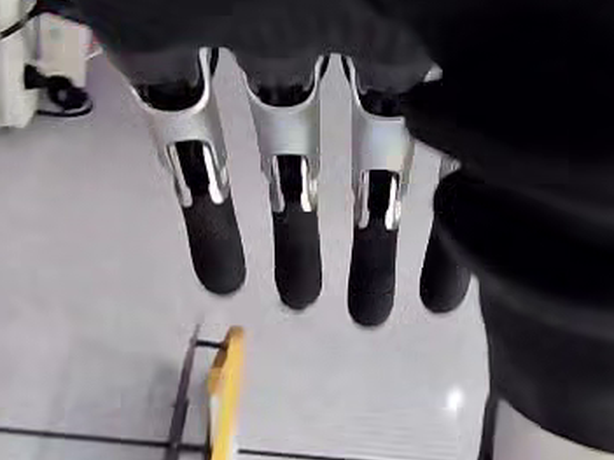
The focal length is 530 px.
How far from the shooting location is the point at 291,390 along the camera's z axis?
2.170 ft

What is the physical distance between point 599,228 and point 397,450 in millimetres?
642

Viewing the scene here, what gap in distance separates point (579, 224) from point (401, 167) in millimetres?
80

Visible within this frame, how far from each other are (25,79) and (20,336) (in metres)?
0.333

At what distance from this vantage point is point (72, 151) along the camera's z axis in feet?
2.658

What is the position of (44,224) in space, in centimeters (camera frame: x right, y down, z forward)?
(-33.3, -0.3, 71.4)

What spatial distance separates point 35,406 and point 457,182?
1.953ft

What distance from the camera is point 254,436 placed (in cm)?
61.0

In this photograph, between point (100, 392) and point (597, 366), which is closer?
point (597, 366)

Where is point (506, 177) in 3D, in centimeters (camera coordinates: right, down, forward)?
(2.6, -0.7, 6.7)

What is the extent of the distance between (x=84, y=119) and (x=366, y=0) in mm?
866

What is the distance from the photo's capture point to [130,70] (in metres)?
0.105

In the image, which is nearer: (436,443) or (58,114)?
(436,443)

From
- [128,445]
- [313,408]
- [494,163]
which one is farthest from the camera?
[313,408]

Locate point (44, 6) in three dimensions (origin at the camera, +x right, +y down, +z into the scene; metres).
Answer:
(-0.342, -0.290, 0.767)

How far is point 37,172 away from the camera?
766 millimetres

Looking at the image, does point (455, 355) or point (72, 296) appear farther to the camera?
point (455, 355)

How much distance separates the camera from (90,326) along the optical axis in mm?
642

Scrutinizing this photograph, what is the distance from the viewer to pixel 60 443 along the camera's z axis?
1.796 ft

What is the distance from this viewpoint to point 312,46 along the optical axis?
8.5cm

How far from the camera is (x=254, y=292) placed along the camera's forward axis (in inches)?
29.35

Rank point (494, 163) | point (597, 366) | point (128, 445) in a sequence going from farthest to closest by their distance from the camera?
point (128, 445) → point (597, 366) → point (494, 163)

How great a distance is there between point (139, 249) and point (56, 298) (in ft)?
0.401
